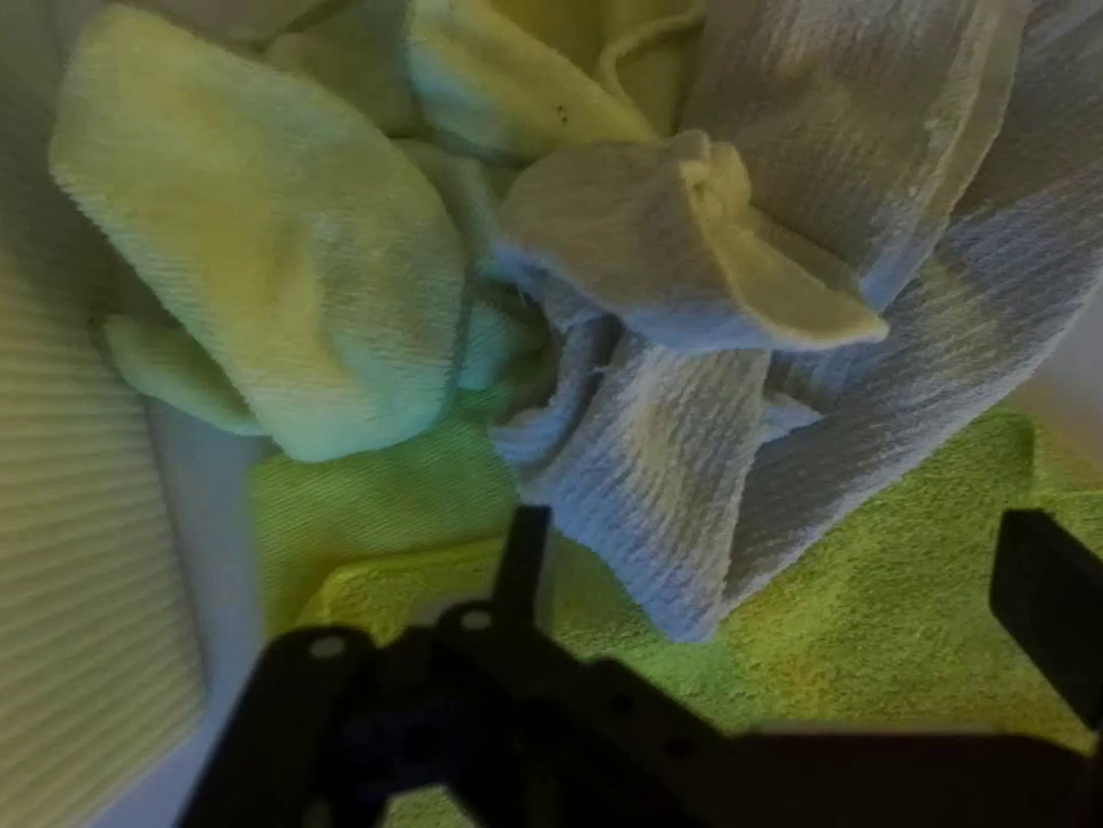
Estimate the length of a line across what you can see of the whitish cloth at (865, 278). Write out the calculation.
Actual size ≈ 14.3 cm
Opposite edges: (694, 86), (983, 409)
Apparent size = √((983 − 694)² + (409 − 86)²) = 433 px
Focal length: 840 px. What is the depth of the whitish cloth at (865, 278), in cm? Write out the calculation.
Depth = focal length × actual size / apparent size = 840 × 14.3 / 433 = 27.7 cm
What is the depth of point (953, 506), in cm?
29.7
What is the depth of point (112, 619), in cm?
26.4
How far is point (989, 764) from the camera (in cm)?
9.0
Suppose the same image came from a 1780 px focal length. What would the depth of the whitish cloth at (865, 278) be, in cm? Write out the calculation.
Depth = focal length × actual size / apparent size = 1780 × 14.3 / 433 = 58.8 cm
